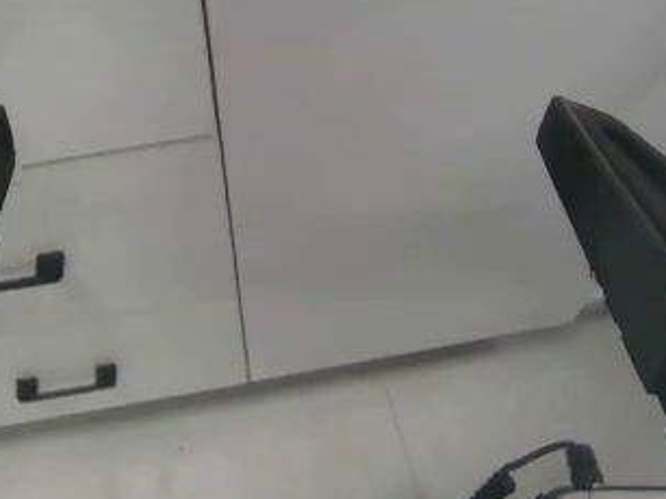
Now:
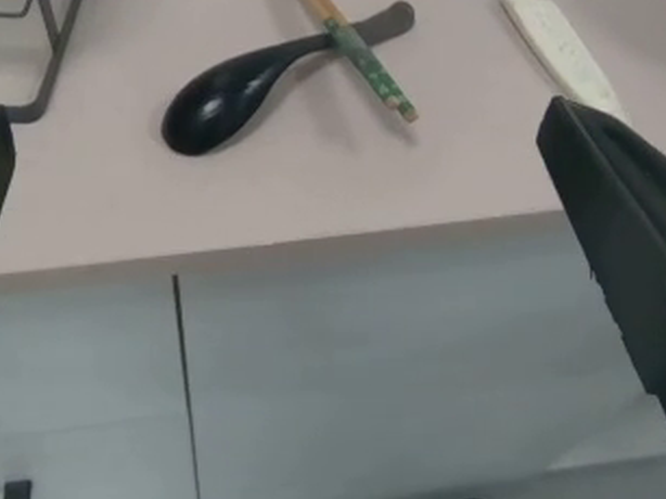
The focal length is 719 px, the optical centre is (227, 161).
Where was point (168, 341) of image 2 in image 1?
out of view
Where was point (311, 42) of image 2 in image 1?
out of view
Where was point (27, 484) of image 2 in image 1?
[55, 257]
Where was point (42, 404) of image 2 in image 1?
[62, 98]
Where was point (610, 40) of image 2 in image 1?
out of view
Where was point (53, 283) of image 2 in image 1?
out of view
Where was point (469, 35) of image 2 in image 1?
out of view
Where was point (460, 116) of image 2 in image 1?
out of view
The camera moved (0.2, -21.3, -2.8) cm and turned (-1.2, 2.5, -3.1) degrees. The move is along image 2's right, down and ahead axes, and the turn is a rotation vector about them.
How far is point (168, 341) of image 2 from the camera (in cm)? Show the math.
Same point in image 1: out of view, so can't triangulate
Depth by eye ~ 41.7 cm
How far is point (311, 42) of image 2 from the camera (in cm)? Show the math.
Same point in image 1: out of view, so can't triangulate
Depth by eye ~ 37.2 cm
